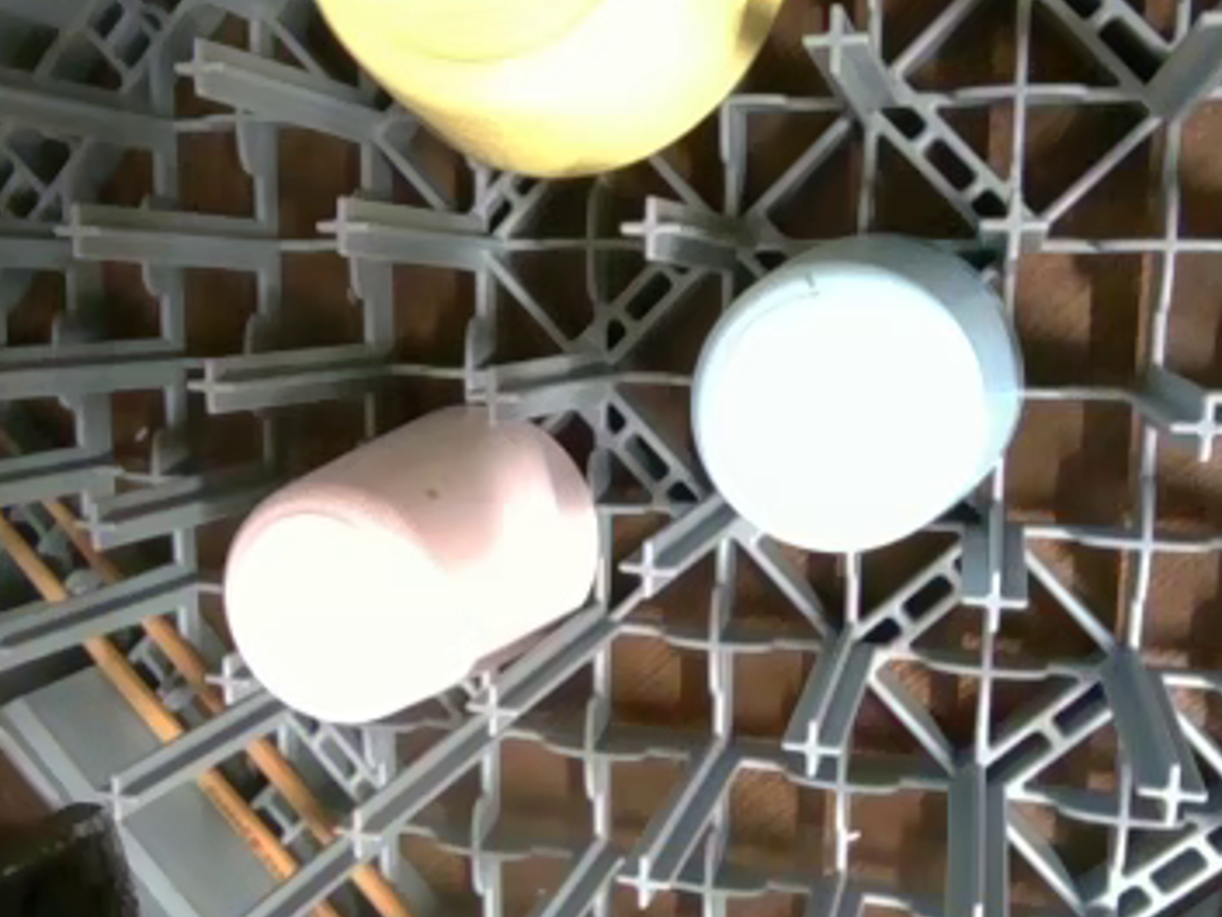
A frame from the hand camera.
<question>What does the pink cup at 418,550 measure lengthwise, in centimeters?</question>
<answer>9.5 cm</answer>
